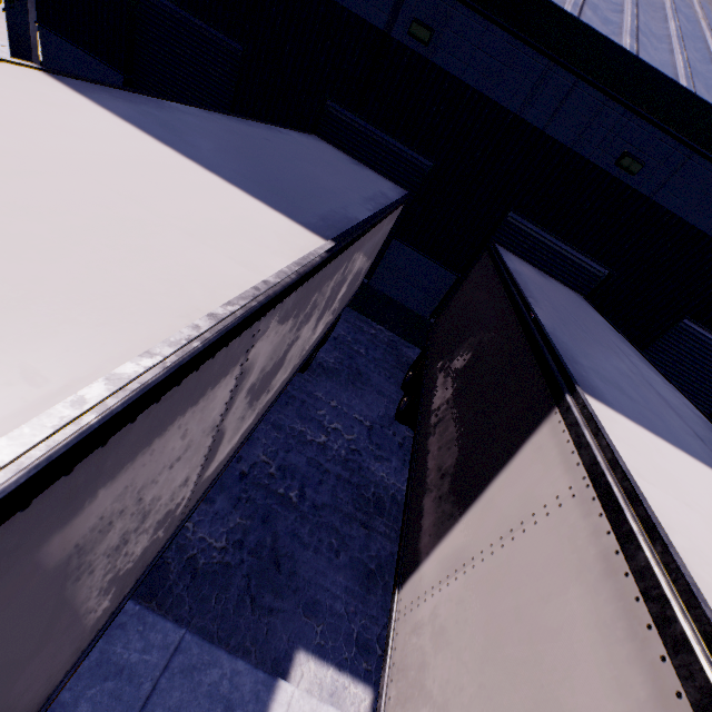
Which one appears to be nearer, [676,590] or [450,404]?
[676,590]

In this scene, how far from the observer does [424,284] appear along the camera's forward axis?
9.87 metres

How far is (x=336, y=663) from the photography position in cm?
433

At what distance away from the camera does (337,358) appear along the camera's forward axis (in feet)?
30.0

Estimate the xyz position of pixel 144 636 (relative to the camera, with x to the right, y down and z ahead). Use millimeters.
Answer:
(-2014, 2669, 3383)

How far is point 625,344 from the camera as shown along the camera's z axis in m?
6.20

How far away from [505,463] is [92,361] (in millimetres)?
3252

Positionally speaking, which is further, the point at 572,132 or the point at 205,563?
the point at 572,132

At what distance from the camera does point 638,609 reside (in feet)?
5.52

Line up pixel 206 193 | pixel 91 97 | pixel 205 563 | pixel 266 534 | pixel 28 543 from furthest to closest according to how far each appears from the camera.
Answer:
pixel 266 534 → pixel 205 563 → pixel 91 97 → pixel 206 193 → pixel 28 543

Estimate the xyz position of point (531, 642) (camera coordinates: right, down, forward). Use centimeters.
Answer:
(103, 168, 209)

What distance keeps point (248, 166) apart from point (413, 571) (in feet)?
14.7

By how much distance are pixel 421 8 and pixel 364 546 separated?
32.8 feet

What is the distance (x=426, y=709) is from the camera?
8.40ft

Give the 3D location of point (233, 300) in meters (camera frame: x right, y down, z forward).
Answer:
(-0.54, -0.24, 1.58)

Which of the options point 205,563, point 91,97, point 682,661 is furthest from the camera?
point 205,563

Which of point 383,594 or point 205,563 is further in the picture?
point 383,594

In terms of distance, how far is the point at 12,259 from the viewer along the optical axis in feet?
3.92

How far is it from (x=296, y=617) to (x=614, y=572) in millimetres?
4009

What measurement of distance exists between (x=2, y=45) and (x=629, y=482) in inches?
753

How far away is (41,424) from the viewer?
0.83m

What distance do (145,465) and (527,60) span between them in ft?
30.5

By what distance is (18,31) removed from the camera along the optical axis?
9062 millimetres
